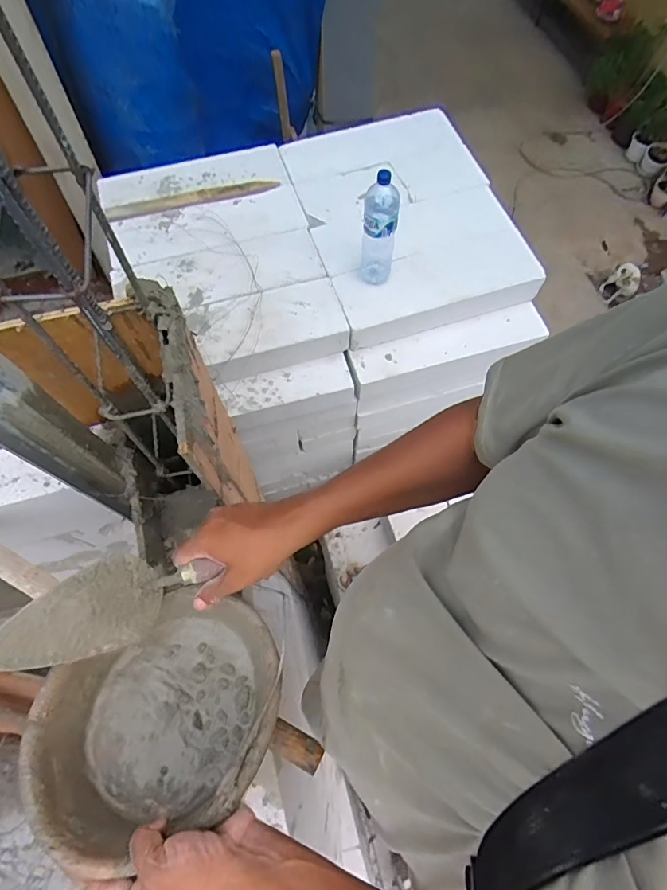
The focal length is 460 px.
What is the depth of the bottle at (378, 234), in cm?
119.0
